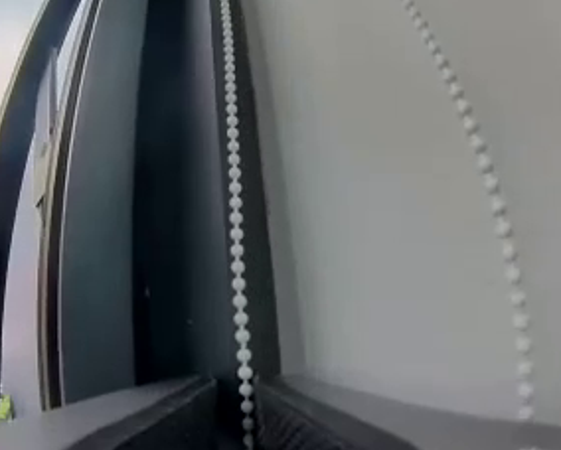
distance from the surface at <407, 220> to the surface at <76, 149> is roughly 14.8 centimeters
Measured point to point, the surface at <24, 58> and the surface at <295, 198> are 29.2 centimeters apart.
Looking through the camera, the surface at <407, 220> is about 12.6 centimeters away.
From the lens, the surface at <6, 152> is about 18.1 centimeters away.
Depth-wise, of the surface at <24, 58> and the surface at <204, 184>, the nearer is the surface at <204, 184>.
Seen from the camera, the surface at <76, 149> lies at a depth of 11.0 centimeters.
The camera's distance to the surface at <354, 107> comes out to 14.0 centimeters.
